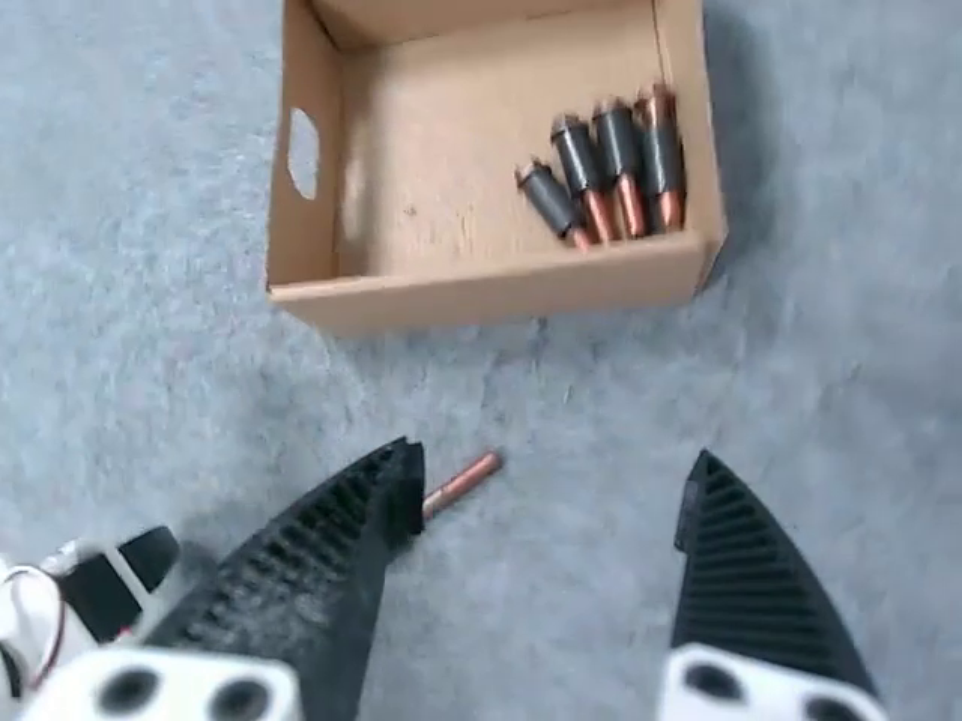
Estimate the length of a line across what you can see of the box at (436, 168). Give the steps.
Real size ≈ 20.1 cm
Edges: (274, 168), (717, 168)
Size in the image = 717 - 274 = 443 px
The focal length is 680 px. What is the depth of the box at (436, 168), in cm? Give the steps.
Distance = focal length × real size / size in the image = 680 × 20.1 / 443 = 30.9 cm
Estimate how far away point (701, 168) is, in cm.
28.1
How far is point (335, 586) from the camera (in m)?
0.09
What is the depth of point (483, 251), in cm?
34.6
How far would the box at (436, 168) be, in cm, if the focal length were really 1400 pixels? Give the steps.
Distance = focal length × real size / size in the image = 1400 × 20.1 / 443 = 63.5 cm
